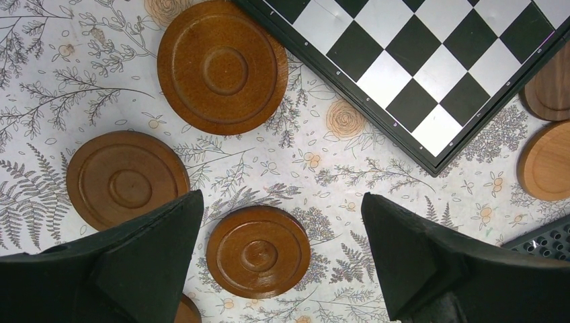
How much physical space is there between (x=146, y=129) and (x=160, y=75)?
54mm

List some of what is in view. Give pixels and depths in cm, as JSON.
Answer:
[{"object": "chessboard", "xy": [430, 60], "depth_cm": 24.6}]

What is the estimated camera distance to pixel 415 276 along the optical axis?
0.303 feet

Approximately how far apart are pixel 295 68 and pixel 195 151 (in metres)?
0.120

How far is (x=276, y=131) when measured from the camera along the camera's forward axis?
0.275 metres

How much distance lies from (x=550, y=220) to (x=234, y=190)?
0.363 m

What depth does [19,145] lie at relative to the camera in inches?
10.23

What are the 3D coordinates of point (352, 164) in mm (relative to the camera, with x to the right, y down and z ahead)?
(67, 0, 291)

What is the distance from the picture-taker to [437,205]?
31.4cm

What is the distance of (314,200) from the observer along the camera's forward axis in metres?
0.300

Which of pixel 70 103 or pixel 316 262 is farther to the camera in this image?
pixel 316 262

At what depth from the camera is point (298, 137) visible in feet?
0.913

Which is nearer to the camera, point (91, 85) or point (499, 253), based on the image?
point (499, 253)

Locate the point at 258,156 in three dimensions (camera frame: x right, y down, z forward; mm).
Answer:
(-27, -8, 281)

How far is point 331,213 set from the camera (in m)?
0.306

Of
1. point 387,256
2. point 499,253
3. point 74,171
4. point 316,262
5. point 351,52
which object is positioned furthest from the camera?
point 316,262

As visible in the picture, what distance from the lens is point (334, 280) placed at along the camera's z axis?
1.092 ft

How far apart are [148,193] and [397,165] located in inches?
9.78
